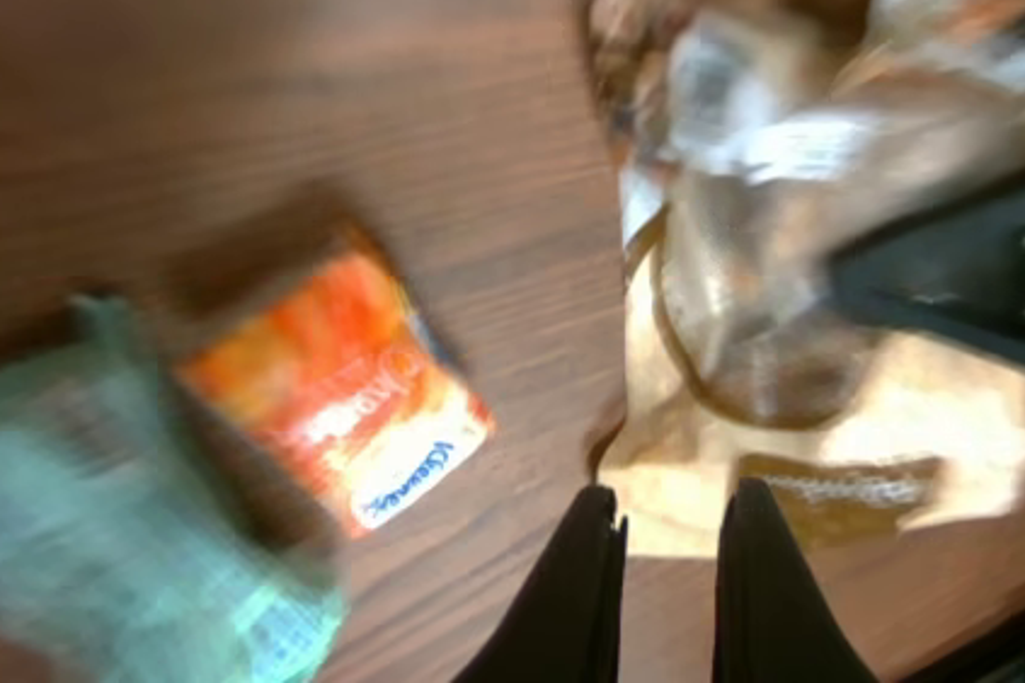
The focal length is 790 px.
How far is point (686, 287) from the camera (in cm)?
27.1
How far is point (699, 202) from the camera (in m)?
0.260
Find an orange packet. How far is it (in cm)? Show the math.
Position in the image: (323, 379)
Edges: (270, 454), (424, 342)
Span in the image = √((424 − 270)² + (454 − 342)²) = 190 px
Real span ≈ 5.1 cm
Distance from the camera = focal length × real span / span in the image = 790 × 5.1 / 190 = 21.2 cm
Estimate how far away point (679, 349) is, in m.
0.280
